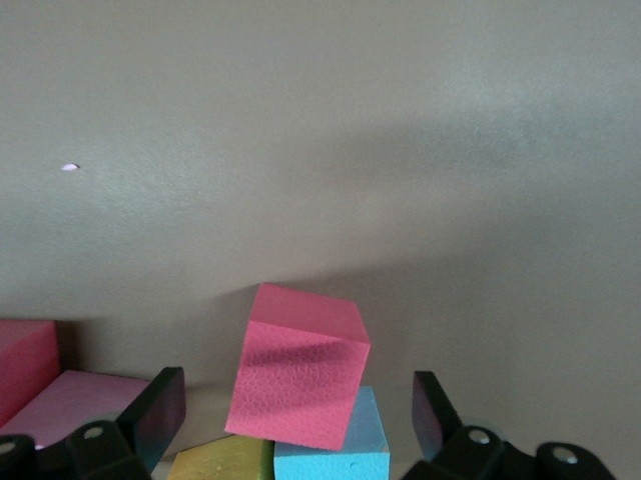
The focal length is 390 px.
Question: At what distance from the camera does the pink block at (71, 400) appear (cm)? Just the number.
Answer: 22.0

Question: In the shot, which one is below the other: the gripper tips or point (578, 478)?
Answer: point (578, 478)

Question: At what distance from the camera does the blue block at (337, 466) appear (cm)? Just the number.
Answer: 19.7

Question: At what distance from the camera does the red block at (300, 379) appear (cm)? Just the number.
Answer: 18.7

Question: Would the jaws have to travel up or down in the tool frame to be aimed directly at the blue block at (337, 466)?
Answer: down

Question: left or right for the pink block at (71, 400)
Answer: left

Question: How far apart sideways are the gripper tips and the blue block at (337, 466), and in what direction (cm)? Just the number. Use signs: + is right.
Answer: 1.7

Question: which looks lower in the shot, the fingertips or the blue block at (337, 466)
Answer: the blue block at (337, 466)

